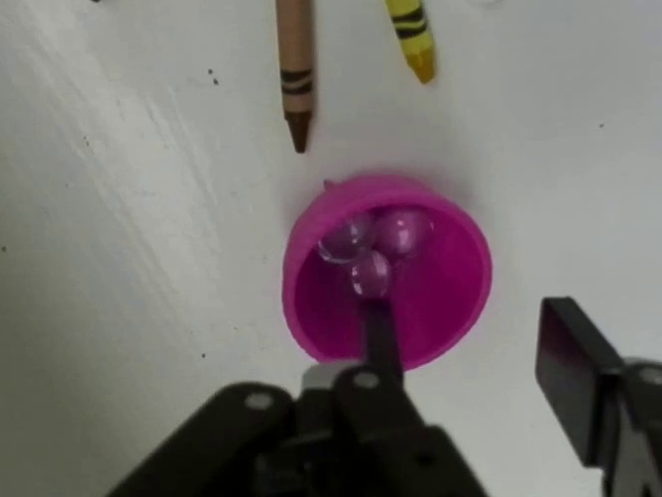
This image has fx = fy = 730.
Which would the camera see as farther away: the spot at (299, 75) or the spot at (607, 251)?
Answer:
The spot at (607, 251) is farther.
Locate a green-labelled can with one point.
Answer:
There isn't a green-labelled can in this view.
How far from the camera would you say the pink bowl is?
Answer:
Estimated at 217 millimetres.
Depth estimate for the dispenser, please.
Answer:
I can't spot any dispenser.
